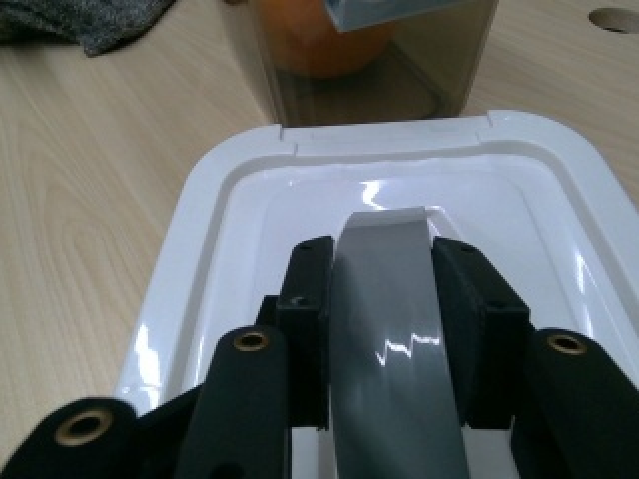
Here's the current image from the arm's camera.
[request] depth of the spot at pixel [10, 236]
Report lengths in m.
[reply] 0.250 meters
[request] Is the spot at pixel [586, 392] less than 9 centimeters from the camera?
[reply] Yes
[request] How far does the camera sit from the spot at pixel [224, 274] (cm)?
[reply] 16.1 centimeters
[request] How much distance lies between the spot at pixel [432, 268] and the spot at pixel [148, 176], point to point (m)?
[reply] 0.229 meters
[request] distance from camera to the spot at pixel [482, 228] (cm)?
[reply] 17.2 centimeters
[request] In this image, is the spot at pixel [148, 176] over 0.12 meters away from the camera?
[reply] Yes
